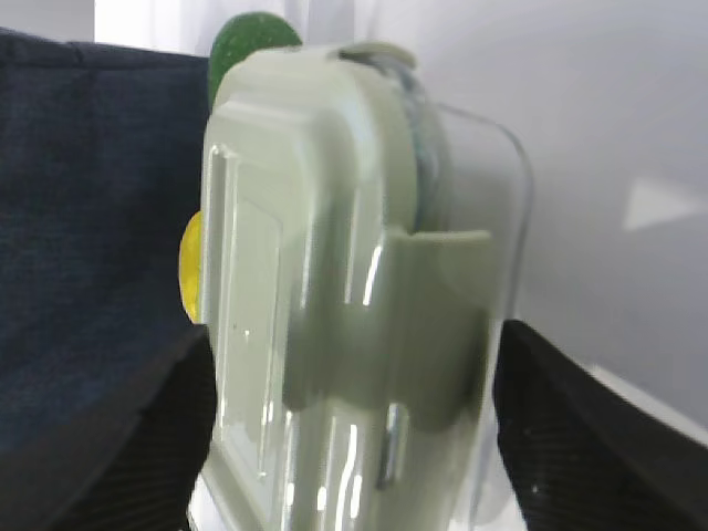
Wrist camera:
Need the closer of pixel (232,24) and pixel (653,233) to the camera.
pixel (653,233)

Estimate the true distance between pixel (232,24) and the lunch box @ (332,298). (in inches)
5.5

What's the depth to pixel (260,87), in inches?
5.2

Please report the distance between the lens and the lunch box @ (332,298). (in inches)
4.1

